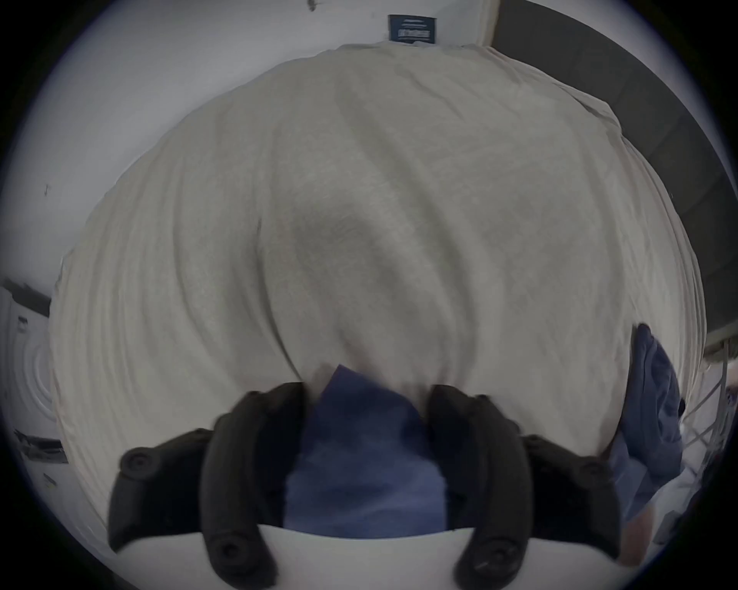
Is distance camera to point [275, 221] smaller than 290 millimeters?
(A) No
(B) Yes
B
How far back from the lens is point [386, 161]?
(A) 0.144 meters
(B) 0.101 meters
A
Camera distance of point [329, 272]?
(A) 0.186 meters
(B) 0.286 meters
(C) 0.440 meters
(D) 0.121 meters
D
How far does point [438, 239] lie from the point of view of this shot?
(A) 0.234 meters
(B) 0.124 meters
B
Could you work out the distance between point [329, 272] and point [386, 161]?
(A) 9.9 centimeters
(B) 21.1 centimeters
A
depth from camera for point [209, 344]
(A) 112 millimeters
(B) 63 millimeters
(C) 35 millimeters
A
